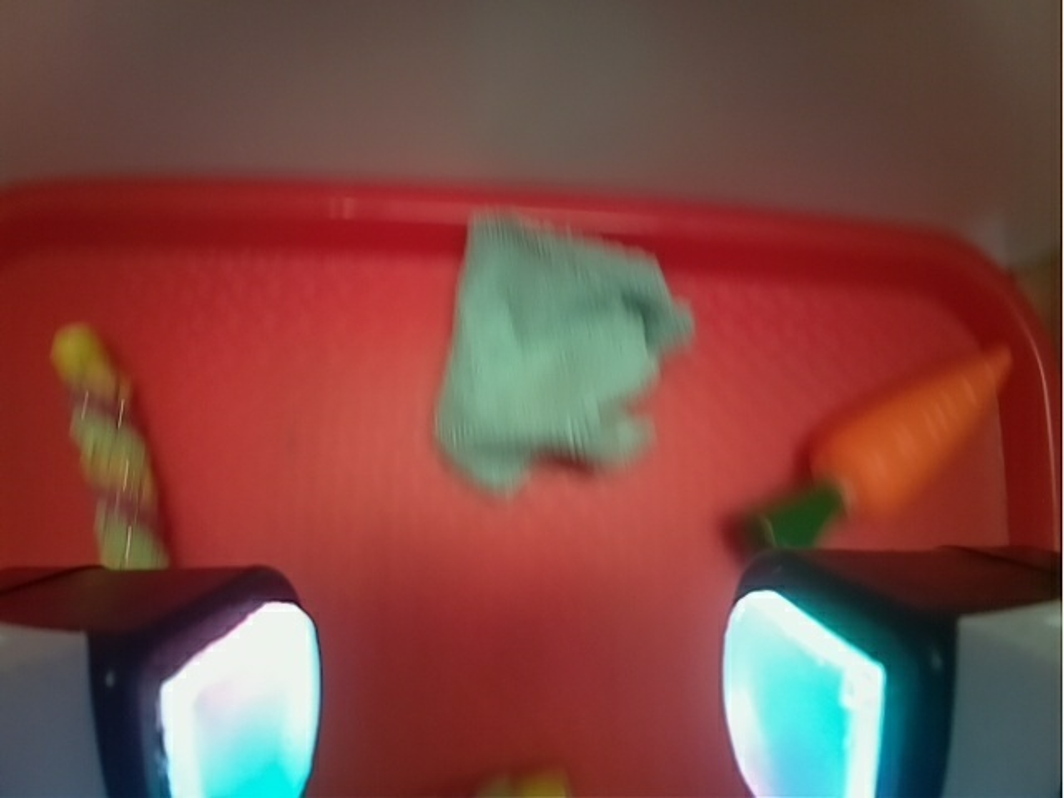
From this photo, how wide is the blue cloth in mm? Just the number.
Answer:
57
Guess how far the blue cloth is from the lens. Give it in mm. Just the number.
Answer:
153
